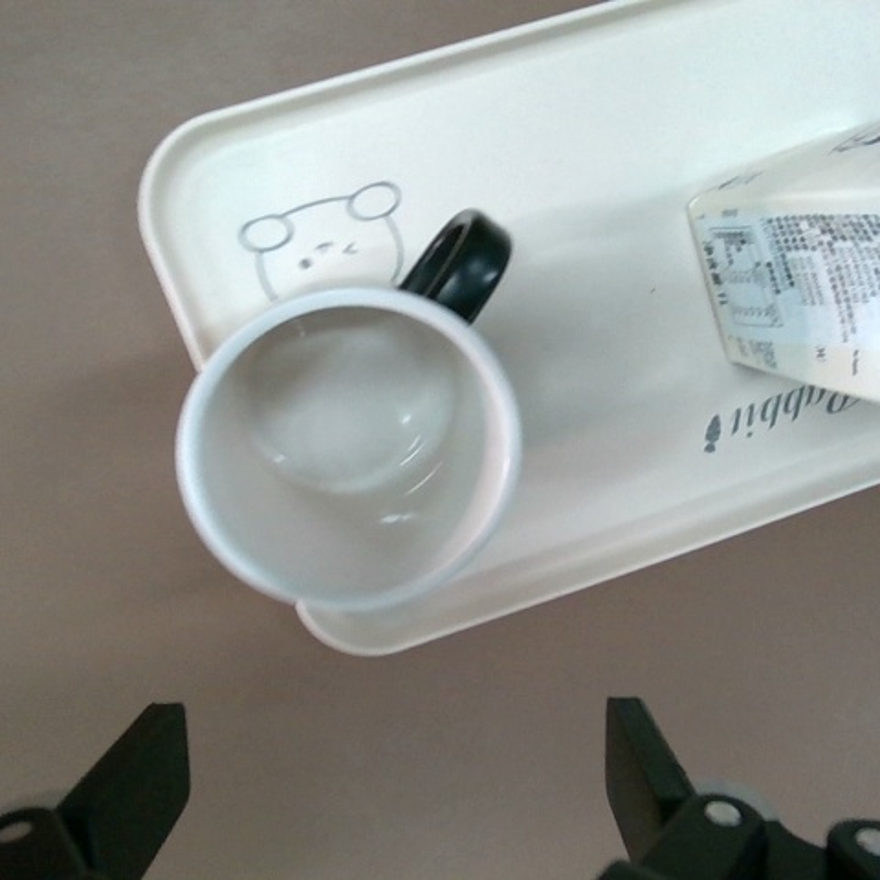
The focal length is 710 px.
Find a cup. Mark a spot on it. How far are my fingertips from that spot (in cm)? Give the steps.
Where the fingertips would meet: at (401, 716), depth ≈ 16.4 cm
Cup: at (349, 450), depth ≈ 28.8 cm
Forward = object depth − fingertip depth = 28.8 − 16.4 = 12.4 cm
Right of the fingertips ≈ -2.9 cm
Down from the fingertips ≈ -6.1 cm
Straight-line distance = √(forward² + right² + down²) = √(12.4² + (-2.9)² + (-6.1)²) = 14.1 cm
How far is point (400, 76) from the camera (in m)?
0.250
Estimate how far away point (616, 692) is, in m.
0.349
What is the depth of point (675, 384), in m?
0.306
